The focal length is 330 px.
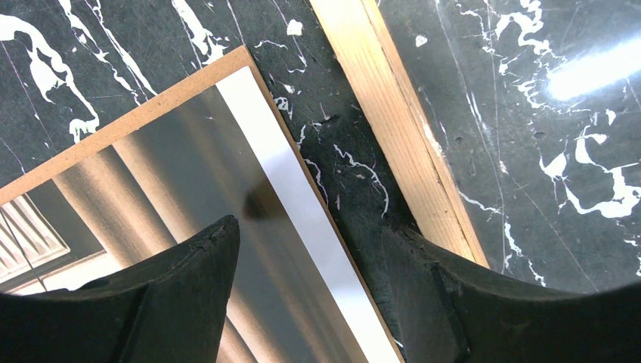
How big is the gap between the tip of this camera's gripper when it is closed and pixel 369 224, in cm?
2.8

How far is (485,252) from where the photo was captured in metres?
0.147

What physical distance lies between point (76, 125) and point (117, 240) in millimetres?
62

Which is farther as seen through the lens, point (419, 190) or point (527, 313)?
point (419, 190)

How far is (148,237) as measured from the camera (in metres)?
0.171

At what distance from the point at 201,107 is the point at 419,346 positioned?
0.121 m

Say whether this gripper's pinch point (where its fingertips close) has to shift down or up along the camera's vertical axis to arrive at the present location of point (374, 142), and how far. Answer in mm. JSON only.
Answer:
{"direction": "up", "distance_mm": 36}

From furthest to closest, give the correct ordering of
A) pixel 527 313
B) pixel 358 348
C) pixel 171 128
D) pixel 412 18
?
1. pixel 358 348
2. pixel 171 128
3. pixel 412 18
4. pixel 527 313

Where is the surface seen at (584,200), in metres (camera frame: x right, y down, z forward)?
(0.111, 0.007, 0.132)

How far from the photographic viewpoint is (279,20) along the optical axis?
0.128 m

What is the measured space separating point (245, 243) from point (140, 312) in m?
0.097

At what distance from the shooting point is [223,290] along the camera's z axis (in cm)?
12.5

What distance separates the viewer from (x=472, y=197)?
139mm

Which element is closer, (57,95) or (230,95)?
(230,95)

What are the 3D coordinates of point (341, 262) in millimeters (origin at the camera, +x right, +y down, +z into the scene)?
(13, 37, 156)

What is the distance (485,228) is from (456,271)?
71 millimetres

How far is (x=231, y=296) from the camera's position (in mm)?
176

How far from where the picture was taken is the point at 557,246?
140 mm

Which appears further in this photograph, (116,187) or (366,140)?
(116,187)

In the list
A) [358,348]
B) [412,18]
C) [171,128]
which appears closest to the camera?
[412,18]

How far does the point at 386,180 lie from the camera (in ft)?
0.470

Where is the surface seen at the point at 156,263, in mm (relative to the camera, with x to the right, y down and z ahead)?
(-44, 22, 90)

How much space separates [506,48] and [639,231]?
9.5 centimetres

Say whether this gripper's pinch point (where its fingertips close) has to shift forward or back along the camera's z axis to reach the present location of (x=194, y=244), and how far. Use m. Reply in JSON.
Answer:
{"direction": "back", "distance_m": 0.042}

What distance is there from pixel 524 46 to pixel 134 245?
201mm

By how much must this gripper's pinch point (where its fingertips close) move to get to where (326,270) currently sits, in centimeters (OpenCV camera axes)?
(0.8, 2.4, 1.0)

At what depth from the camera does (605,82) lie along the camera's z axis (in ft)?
0.382
